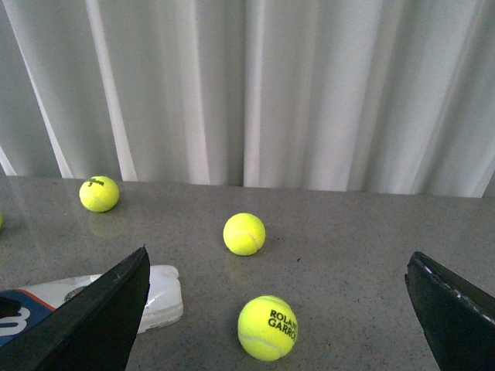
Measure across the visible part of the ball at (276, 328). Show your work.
Actual size ≈ 6.7 cm
Edges: (237, 328), (298, 328)
Apparent size = 298 - 237 = 61 px
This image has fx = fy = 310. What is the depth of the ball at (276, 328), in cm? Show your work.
Depth = focal length · actual size / apparent size = 310 · 6.7 / 61 = 34.0 cm
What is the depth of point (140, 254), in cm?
9.3
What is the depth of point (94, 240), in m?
0.525
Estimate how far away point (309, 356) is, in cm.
35.6
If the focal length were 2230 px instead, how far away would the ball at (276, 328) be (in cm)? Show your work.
Depth = focal length · actual size / apparent size = 2230 · 6.7 / 61 = 244.9 cm
